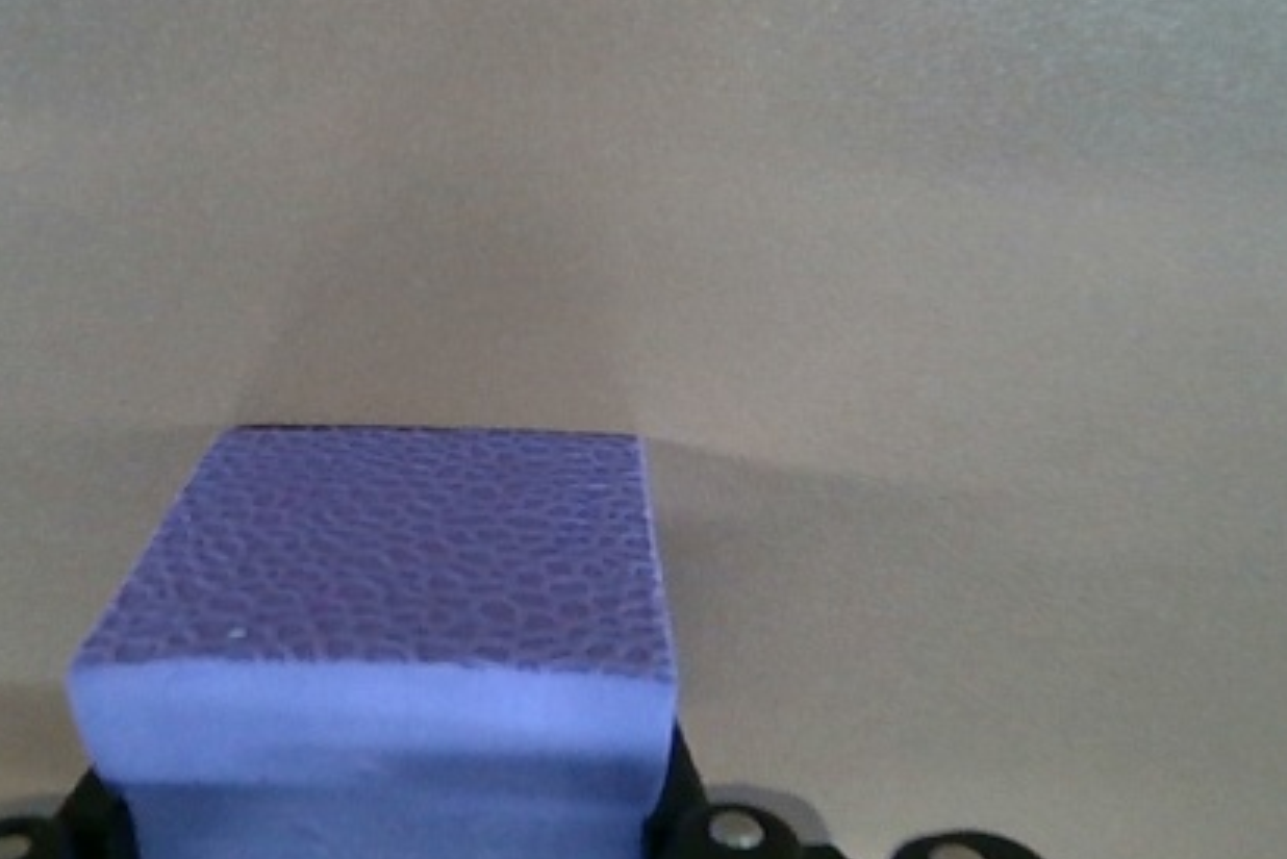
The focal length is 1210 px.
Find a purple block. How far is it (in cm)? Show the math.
Pixel: (370, 688)
Edge pixels: (79, 723), (669, 728)
Span in pixels = √((669 - 79)² + (728 - 723)²) = 590 px
Physical span ≈ 5.5 cm
Distance = focal length · physical span / span in pixels = 1210 · 5.5 / 590 = 11.3 cm
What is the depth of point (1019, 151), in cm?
15.5
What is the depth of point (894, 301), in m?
0.162
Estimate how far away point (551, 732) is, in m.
0.110
